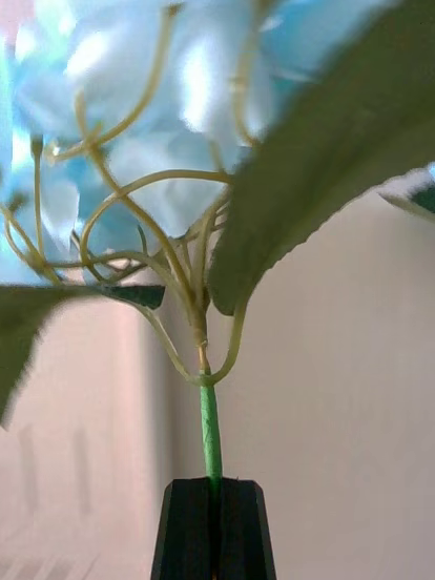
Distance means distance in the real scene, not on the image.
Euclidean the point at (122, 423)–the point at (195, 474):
3 inches.
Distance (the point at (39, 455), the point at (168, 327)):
6 inches.
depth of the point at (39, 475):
14 inches.
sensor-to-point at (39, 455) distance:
14 inches.
